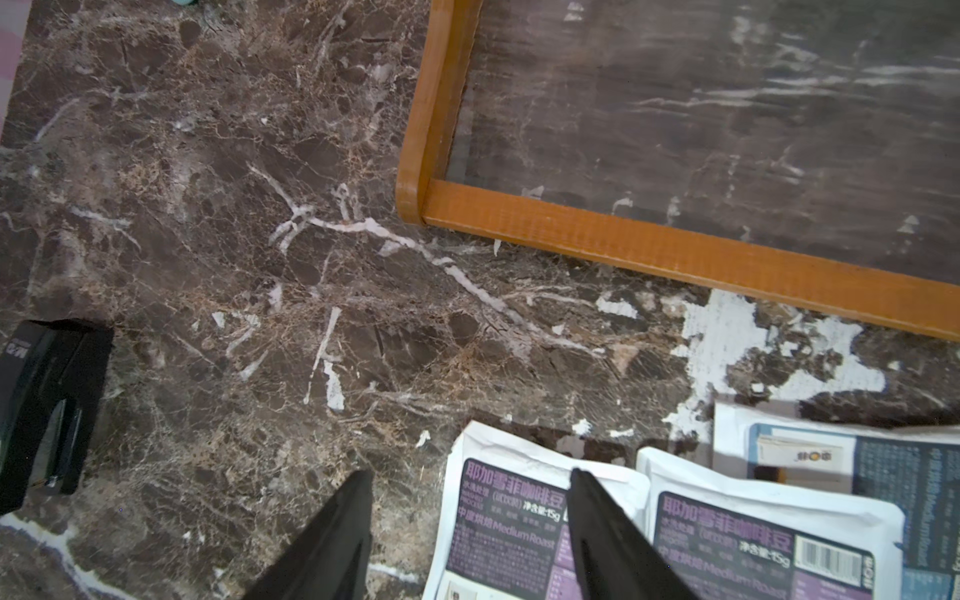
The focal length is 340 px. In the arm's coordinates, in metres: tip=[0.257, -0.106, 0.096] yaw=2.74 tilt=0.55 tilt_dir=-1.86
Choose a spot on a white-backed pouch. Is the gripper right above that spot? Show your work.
White-backed pouch: pixel (501, 555)
Where the gripper would land: (480, 411)
Error right in the image: about 0.010 m
Error up in the image: about -0.065 m
Image right, in the arm's axes = (cos(yaw), sin(yaw)) = (cos(2.74), sin(2.74)) = (-0.920, 0.391)
Image up, in the arm's axes = (-sin(yaw), cos(yaw)) = (-0.391, -0.920)
Move = error right * image right + error up * image up = 0.010 * (-0.920, 0.391) + (-0.065) * (-0.391, -0.920) = (0.016, 0.064) m
New position = tip + move = (0.257, -0.106) + (0.016, 0.064) = (0.273, -0.042) m
Length of the move = sqrt(0.016^2 + 0.064^2) = 0.066 m
Lined up (within 0.02 m)? 0.066 >= 0.02, so no
